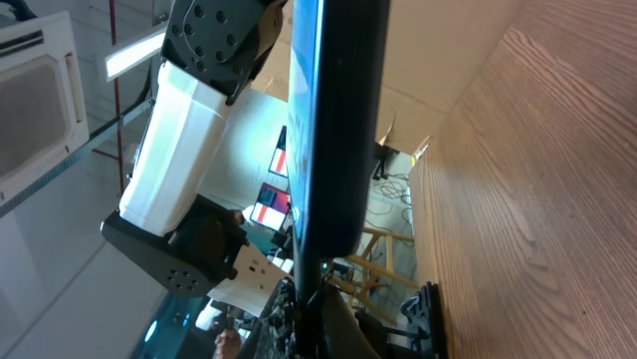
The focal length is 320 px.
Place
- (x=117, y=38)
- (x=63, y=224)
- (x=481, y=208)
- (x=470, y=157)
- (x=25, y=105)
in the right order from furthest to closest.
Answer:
(x=63, y=224)
(x=117, y=38)
(x=25, y=105)
(x=470, y=157)
(x=481, y=208)

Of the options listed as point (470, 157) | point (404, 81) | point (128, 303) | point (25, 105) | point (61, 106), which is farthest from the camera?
point (128, 303)

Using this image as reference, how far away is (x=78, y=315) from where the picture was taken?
355.4 centimetres

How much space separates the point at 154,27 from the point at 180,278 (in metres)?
3.018

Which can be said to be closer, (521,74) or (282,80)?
(521,74)

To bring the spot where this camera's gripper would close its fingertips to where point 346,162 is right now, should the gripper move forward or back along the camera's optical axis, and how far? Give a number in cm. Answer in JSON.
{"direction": "back", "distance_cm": 3.1}

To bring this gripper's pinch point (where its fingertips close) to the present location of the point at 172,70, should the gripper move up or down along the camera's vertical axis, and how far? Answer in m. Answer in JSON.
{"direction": "up", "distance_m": 0.114}

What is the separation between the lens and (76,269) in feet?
11.901

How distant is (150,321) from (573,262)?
495.1 cm

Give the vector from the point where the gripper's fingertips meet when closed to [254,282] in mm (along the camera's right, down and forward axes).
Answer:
(-70, 85, 275)

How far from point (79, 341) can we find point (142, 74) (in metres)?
2.968

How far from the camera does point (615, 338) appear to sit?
0.284 meters

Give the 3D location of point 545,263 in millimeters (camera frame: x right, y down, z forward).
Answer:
(274, 102, 382)

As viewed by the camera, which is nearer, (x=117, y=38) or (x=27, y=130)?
(x=27, y=130)

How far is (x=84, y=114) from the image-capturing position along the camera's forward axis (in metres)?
2.233

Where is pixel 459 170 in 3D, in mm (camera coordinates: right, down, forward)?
(303, -17, 680)

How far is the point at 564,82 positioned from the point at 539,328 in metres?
0.346

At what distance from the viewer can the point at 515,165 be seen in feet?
1.670

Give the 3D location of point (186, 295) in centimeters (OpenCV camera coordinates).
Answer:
(-14.4, 13.1, 35.9)

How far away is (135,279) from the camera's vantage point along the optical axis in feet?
13.560

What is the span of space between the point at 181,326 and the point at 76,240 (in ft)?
5.797

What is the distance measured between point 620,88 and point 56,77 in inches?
98.08

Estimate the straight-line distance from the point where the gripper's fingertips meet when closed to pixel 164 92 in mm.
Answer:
217

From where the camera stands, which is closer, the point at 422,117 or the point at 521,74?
the point at 521,74

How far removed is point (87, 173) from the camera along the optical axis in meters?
3.292

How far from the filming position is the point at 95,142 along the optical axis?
9.400 ft

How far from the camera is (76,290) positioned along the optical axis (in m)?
3.599
